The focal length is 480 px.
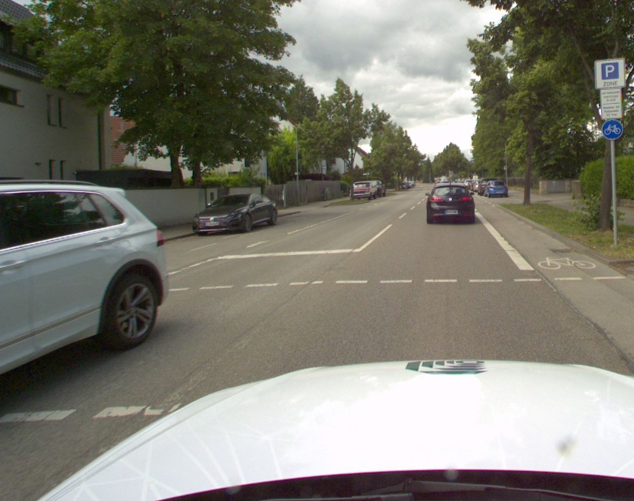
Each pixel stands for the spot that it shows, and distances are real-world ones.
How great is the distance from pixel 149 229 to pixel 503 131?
57.4m

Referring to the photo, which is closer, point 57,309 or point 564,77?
point 57,309

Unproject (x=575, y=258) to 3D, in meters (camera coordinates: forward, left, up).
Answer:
(8.27, -4.82, -0.23)

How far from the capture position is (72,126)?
25.0m

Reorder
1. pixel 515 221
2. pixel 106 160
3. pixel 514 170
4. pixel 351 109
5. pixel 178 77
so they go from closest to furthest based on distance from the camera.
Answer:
pixel 515 221 → pixel 178 77 → pixel 106 160 → pixel 351 109 → pixel 514 170

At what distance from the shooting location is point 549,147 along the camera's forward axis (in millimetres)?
37962

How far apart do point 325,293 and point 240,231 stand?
12.8 metres

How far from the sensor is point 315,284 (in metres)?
7.59

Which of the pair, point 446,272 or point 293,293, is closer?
point 293,293

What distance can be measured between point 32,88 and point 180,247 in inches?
787

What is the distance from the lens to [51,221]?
516 cm

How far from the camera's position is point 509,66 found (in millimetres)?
10978

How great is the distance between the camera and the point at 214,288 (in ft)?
26.1

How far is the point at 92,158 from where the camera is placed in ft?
88.0

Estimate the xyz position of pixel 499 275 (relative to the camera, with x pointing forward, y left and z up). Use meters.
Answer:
(7.35, -2.90, -0.43)

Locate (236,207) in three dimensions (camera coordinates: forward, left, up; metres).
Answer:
(18.98, 2.75, 1.64)

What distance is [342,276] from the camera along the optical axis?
26.3 ft

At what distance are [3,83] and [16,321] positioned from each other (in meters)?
20.1

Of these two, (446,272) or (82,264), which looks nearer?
(82,264)

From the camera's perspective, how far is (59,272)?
458 cm

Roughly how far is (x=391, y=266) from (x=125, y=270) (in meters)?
4.57

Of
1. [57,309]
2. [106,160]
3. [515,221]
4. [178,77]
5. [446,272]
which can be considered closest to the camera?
[57,309]

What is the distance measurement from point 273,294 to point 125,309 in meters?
2.21
